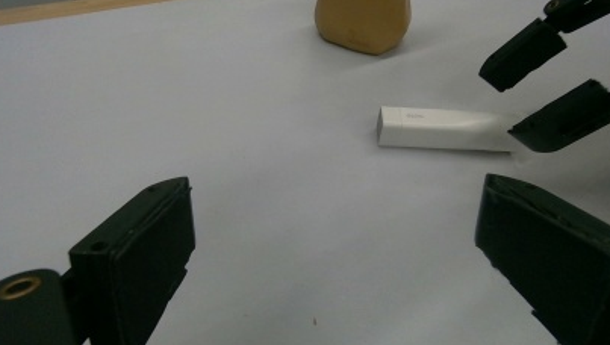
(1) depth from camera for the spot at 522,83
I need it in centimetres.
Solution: 27.1 centimeters
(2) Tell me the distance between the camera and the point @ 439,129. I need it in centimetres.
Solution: 20.3 centimeters
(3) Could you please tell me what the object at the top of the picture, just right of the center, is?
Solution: It is a tan object with a faceted lower edge, but its top is cut off, so I can't tell exactly what it is.
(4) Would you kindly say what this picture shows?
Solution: The picture shows a long white box-shaped object and a partly visible tan object on a pale surface, with dark gripper fingers at the edges.
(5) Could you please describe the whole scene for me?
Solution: A pale, mostly empty surface fills the view, with a strip of light brown edge at the upper left. A long white box-shaped object lies on the right side, and a tan object with a faceted base stands at the top, partly cut off. Dark gripper fingers reach in from the lower left and from the right.
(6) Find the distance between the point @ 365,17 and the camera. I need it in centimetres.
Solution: 26.4 centimeters
